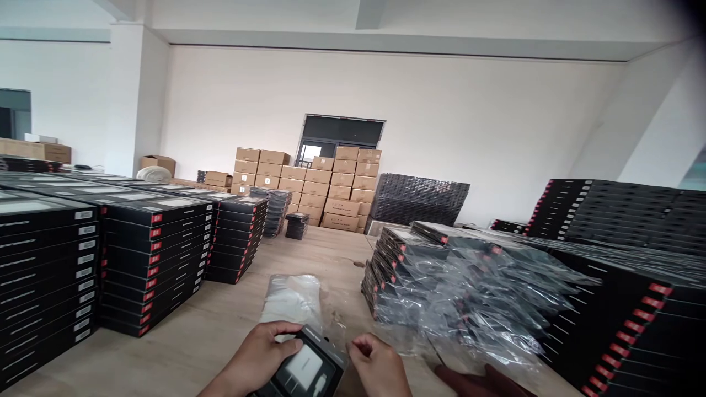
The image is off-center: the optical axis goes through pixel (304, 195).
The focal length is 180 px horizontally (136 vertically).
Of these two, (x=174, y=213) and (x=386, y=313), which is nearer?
(x=174, y=213)

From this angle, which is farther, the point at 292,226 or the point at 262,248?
the point at 292,226

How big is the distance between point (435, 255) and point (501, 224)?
108.4 cm

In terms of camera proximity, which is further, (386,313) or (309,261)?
(309,261)

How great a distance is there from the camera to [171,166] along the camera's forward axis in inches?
125.46

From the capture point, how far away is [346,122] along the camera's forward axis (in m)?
2.526

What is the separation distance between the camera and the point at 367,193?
7.612 ft

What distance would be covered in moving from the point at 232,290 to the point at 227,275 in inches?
2.21

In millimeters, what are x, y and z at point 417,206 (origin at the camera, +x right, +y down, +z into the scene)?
(1504, 195, 2345)

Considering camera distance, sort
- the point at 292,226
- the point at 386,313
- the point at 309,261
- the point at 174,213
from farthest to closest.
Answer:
1. the point at 292,226
2. the point at 309,261
3. the point at 386,313
4. the point at 174,213

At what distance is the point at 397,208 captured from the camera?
2.319 meters

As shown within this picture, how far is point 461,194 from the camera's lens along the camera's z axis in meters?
2.368

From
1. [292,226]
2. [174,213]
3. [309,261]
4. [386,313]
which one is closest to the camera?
[174,213]

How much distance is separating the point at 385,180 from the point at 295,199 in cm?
130.4

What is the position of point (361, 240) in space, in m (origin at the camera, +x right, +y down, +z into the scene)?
(0.361, 0.371, 1.106)

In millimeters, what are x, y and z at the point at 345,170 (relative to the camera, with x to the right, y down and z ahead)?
(526, -419, 2247)

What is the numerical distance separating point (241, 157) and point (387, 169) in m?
2.133

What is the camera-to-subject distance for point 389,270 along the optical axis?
437mm

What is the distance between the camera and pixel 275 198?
87.8 centimetres

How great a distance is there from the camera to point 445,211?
89.32 inches

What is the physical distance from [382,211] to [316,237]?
64.33 inches

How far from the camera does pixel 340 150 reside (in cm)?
215.5

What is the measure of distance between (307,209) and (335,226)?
1.877 ft
